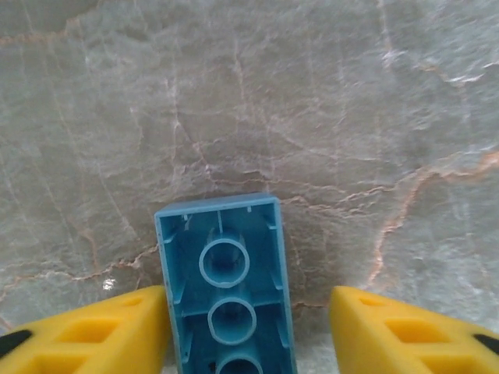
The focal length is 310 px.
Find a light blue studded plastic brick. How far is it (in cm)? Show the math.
Position in the image: (226, 304)
Edges: (168, 295), (286, 282)
Size in the image = sqrt((286 - 168)^2 + (295 - 282)^2) = 119 px
Physical size: about 3.0 cm
Distance = focal length * physical size / size in the image = 310 * 3.0 / 119 = 7.8 cm
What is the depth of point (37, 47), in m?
0.094
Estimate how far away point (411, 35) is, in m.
0.101
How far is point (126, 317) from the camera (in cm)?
7.0
